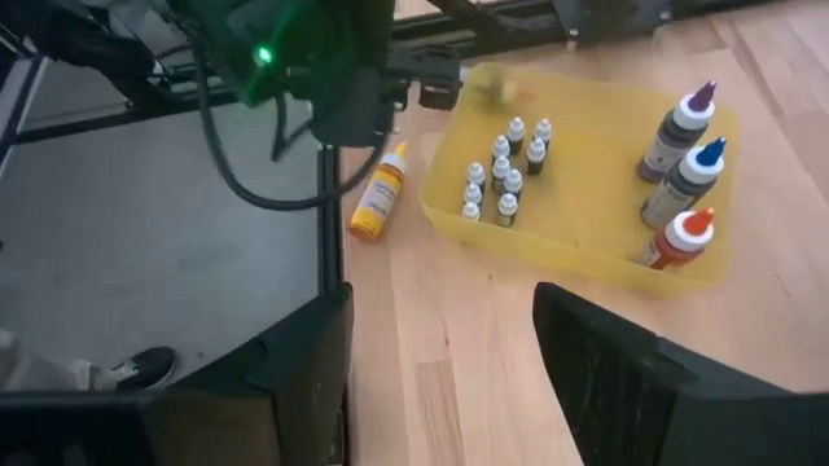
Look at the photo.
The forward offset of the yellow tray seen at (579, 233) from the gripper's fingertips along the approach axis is 0.292 meters.
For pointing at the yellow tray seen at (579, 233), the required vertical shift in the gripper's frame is down.
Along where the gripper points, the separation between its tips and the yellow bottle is 0.318 meters.
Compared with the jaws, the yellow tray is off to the right.
